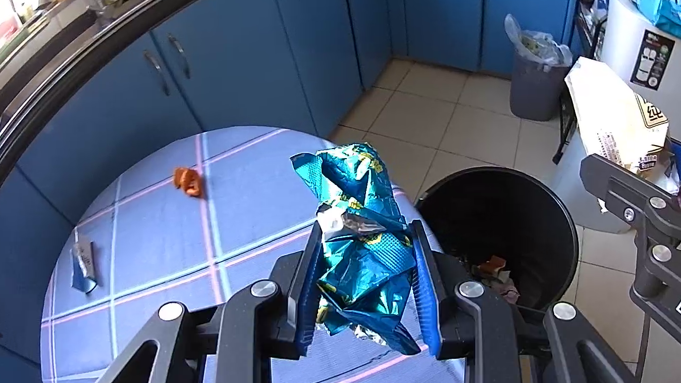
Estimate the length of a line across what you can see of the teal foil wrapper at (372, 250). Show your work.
Physical size ≈ 2.9 cm
Edge pixels: (325, 260), (411, 243)
Size in the image = √((411 − 325)² + (260 − 243)²) = 88 px
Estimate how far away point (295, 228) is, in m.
0.30
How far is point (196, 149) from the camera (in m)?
0.40
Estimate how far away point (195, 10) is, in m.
0.54
